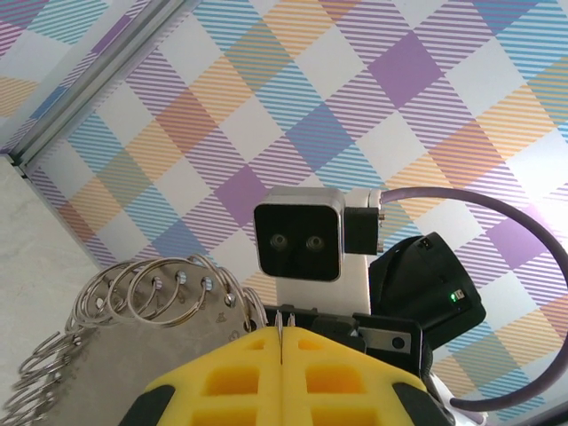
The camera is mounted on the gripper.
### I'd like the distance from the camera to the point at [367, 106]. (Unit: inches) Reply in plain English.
Along the camera's viewing axis, the point at [367, 106] is 23.3 in out.

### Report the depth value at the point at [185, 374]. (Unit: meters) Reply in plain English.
In camera coordinates, the point at [185, 374] has a depth of 0.067 m.

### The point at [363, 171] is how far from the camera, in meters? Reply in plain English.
The distance between the lens and the point at [363, 171] is 0.618 m.

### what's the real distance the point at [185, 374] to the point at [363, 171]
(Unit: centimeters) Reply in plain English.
The point at [185, 374] and the point at [363, 171] sit about 58.6 cm from each other.

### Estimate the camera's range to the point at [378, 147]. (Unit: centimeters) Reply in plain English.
The camera sees the point at [378, 147] at a depth of 60.5 cm.

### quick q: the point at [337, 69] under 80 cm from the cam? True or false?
true

